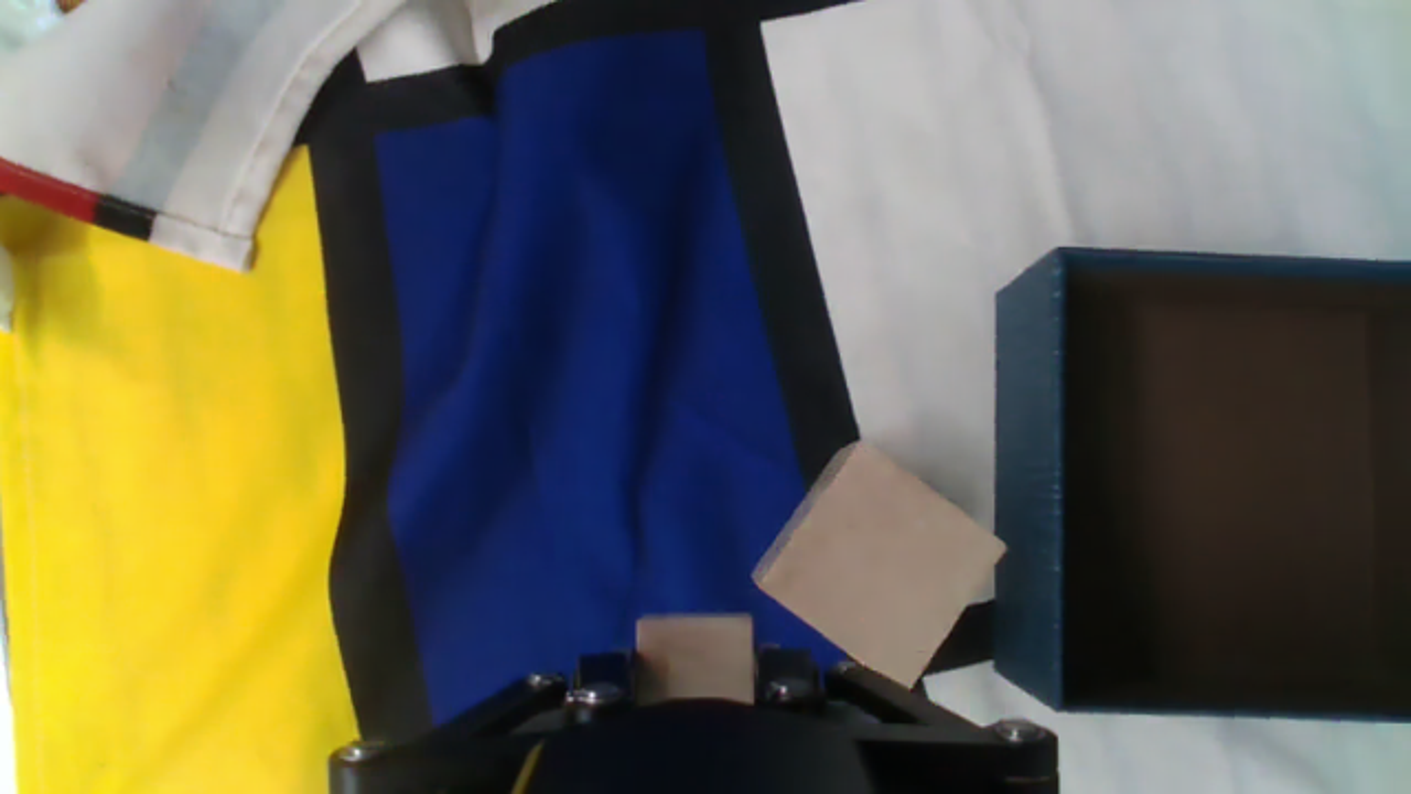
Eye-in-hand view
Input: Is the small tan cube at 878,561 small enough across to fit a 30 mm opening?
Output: no
